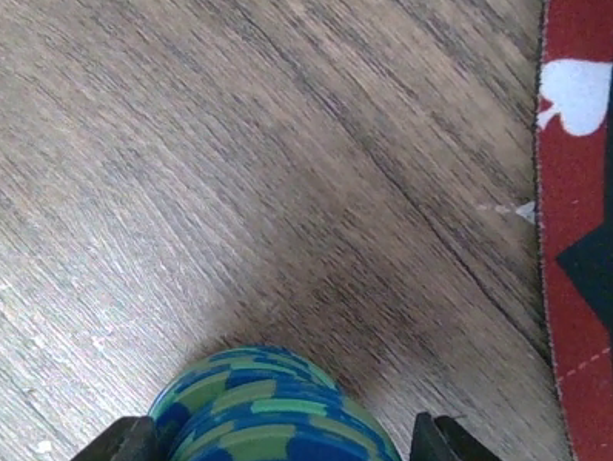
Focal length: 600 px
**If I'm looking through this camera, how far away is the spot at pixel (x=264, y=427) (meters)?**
The depth is 0.079 meters.

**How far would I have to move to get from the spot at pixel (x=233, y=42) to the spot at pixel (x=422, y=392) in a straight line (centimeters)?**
That's roughly 7.7 centimeters.

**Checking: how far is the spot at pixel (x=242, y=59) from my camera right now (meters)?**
The depth is 0.111 meters.

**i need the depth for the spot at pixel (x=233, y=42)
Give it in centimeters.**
The spot at pixel (x=233, y=42) sits about 11.1 centimeters away.

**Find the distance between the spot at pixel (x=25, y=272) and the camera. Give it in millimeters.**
The depth is 117 millimeters.

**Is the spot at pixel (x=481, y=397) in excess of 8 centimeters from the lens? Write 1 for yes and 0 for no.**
1

